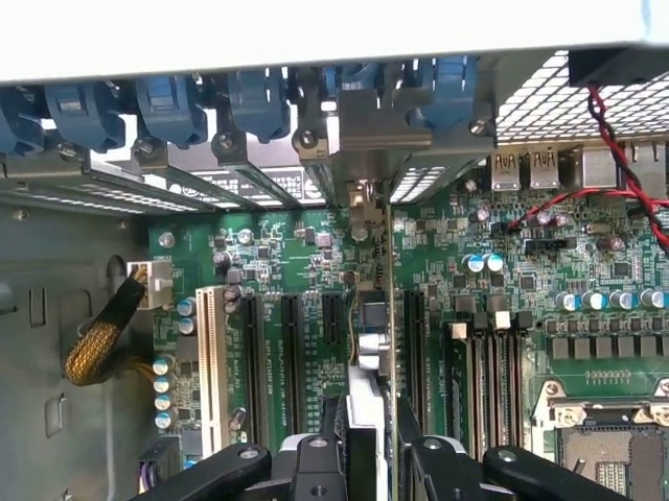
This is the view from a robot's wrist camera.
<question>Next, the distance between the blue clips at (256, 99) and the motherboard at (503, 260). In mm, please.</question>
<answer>161 millimetres</answer>
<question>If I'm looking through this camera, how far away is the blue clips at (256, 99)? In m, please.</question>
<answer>Roughly 0.087 metres from the viewpoint.</answer>
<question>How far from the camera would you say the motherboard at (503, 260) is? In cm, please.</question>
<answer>It's roughly 20.7 centimetres from the lens.</answer>
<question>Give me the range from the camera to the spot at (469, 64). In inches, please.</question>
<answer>The depth is 3.3 inches.</answer>
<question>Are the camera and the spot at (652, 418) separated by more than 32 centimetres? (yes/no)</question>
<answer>No</answer>
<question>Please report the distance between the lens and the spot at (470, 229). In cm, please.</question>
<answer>20.8 centimetres.</answer>
